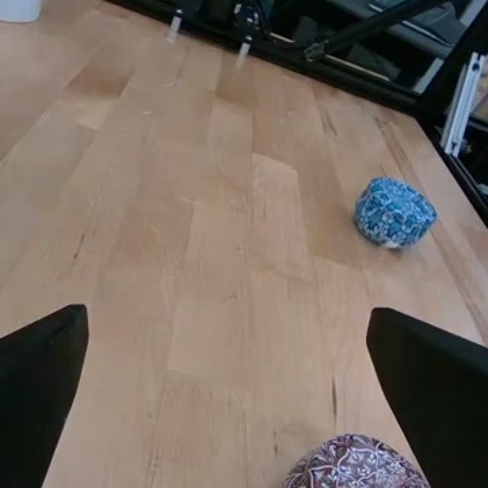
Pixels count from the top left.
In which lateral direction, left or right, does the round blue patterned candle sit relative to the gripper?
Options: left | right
right
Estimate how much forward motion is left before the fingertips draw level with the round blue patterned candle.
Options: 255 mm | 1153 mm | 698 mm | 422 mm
255 mm
